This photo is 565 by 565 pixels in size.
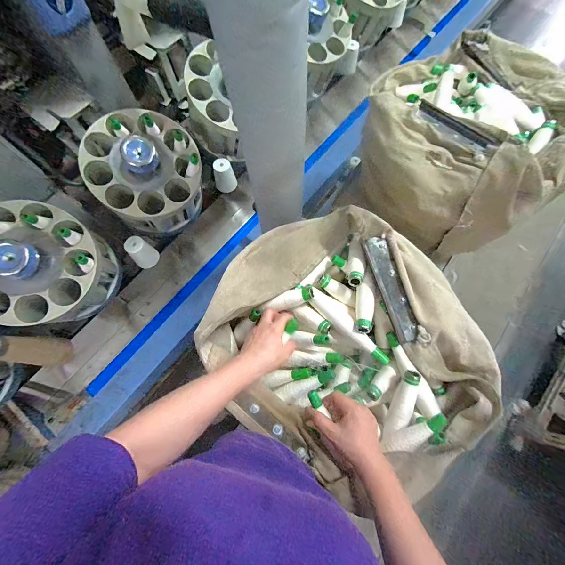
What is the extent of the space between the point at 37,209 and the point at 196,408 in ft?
1.72

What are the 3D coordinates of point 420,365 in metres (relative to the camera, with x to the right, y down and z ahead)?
(0.237, 0.142, 0.467)

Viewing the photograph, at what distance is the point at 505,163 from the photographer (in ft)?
1.70

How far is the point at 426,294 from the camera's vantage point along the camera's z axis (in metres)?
0.46

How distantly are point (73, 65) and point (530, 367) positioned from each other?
70.21 inches

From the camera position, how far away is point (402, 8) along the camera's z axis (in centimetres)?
86.1

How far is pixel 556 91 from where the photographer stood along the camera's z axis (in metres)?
0.57

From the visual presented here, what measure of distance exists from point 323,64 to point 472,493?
1.59 metres

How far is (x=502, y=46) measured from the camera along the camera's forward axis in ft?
2.05

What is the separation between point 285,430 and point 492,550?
93.0 centimetres

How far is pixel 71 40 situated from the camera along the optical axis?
0.53 metres

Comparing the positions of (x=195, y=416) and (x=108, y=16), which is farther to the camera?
(x=108, y=16)

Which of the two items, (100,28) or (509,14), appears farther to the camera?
(509,14)

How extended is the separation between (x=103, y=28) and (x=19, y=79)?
0.688ft

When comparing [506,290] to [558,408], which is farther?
[506,290]

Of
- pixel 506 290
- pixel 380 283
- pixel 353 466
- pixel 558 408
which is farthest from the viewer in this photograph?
pixel 506 290

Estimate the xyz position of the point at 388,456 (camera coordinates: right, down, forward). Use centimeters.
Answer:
(16.4, 26.9, 42.3)

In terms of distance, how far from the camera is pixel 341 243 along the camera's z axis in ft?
1.85

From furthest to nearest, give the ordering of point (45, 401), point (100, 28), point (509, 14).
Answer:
point (509, 14), point (45, 401), point (100, 28)

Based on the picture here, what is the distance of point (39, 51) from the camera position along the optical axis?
541 mm

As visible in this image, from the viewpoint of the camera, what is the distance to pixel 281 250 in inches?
21.48

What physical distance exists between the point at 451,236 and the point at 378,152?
268 millimetres

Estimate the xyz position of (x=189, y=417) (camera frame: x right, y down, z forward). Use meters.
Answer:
(-0.115, 0.167, 0.337)
